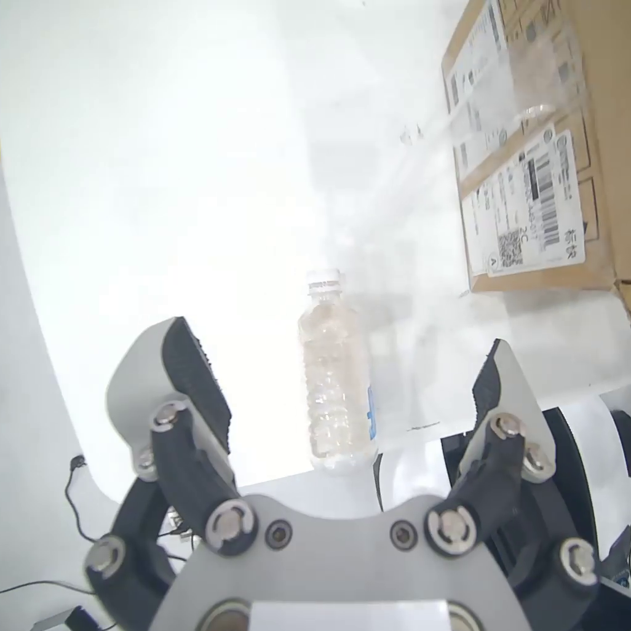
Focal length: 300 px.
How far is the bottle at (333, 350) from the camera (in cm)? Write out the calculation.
Physical size ≈ 17.2 cm
Edges: (326, 270), (346, 473)
Apparent size = sqrt((346 - 326)^2 + (473 - 270)^2) = 204 px
Depth = focal length * physical size / apparent size = 300 * 17.2 / 204 = 25.3 cm
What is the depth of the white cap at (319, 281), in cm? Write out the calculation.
Physical size ≈ 2.8 cm
Edges: (307, 283), (340, 278)
Apparent size = sqrt((340 - 307)^2 + (283 - 278)^2) = 33 px
Depth = focal length * physical size / apparent size = 300 * 2.8 / 33 = 25.5 cm
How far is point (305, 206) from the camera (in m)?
0.288
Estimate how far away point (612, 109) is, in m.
0.124
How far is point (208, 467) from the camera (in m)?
0.071
